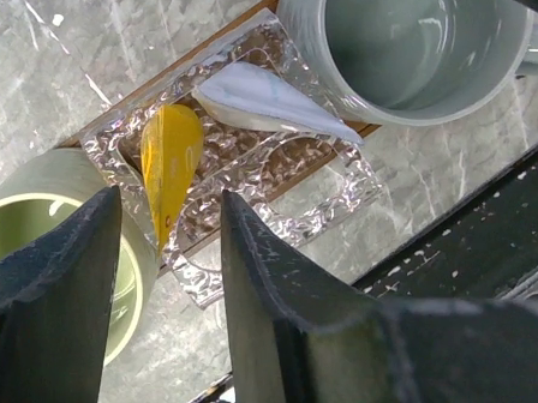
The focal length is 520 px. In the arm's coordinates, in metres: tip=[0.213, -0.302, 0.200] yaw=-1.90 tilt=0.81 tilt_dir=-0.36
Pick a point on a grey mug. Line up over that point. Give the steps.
Grey mug: pixel (414, 40)
Spot straight below the gripper: (171, 195)
Offset right in the picture ≈ 0.135 m
Offset up in the picture ≈ 0.064 m
Picture right, in the arm's axes = (cos(yaw), sin(yaw)) = (cos(-1.90), sin(-1.90)) = (-0.323, -0.946)
Picture up, in the arm's axes = (-sin(yaw), cos(yaw)) = (0.946, -0.323)
Move = offset right × picture right + offset up × picture up = 0.135 × (-0.323, -0.946) + 0.064 × (0.946, -0.323) = (0.017, -0.148) m
Goal = tip + move = (0.213, -0.302) + (0.017, -0.148) = (0.230, -0.450) m
Length of the move = √(0.017² + (-0.148)²) = 0.149 m
Already lined up (within 0.02 m)? 0.149 ≥ 0.02, so no
